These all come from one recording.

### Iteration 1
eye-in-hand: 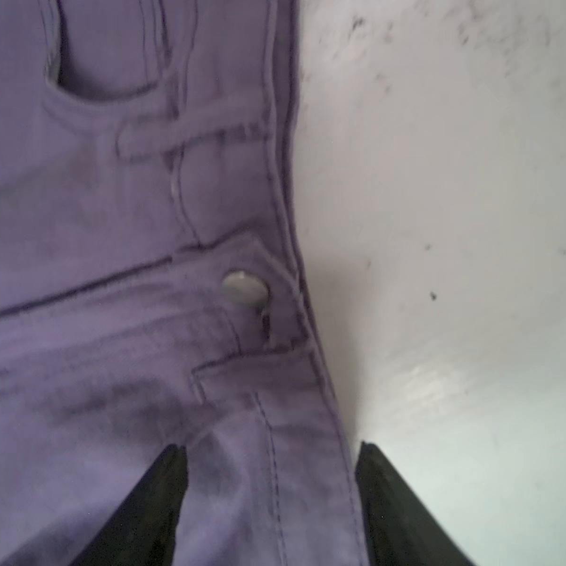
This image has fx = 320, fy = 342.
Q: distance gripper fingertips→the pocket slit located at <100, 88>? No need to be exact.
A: 142 millimeters

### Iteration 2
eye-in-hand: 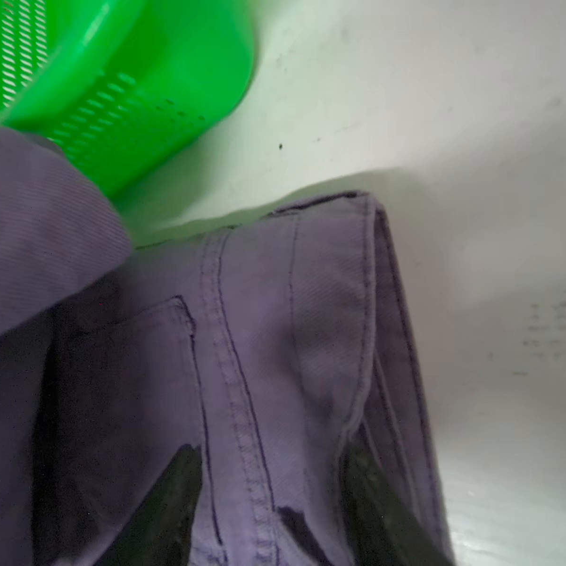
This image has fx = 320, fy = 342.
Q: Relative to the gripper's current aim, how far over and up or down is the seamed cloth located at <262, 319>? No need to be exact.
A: 4 millimeters left, then 24 millimeters up
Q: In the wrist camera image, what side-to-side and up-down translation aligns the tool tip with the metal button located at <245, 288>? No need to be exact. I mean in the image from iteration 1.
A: 11 millimeters left, then 29 millimeters up

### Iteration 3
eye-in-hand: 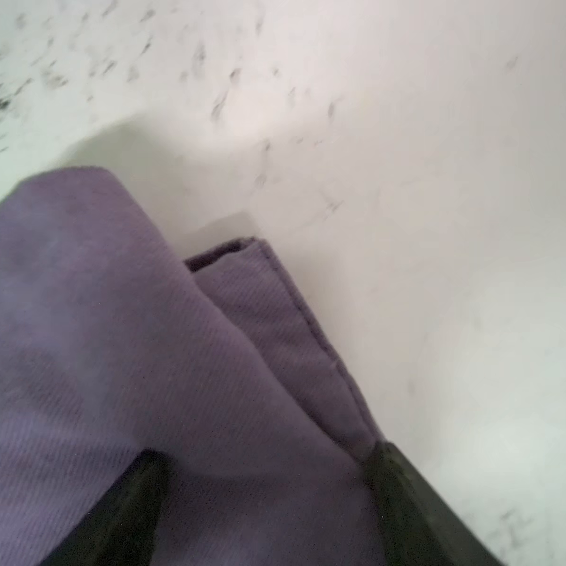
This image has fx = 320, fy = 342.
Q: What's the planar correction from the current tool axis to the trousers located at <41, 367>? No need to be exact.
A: 71 millimeters left, then 22 millimeters up

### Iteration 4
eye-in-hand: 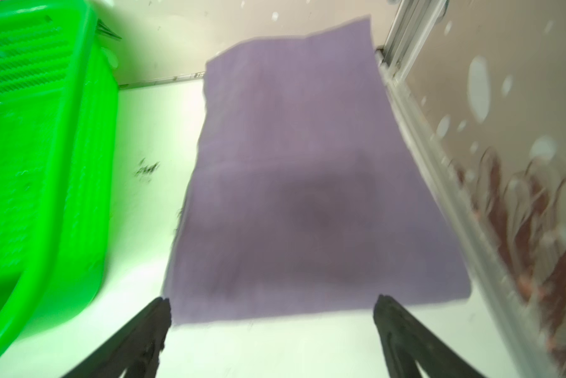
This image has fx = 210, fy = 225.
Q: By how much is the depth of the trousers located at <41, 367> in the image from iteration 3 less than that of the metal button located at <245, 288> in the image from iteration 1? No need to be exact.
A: 29 millimeters
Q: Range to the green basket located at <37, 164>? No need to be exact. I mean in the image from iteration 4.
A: 269 millimeters
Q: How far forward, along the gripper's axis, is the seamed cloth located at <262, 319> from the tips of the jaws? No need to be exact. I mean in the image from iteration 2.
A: 36 millimeters
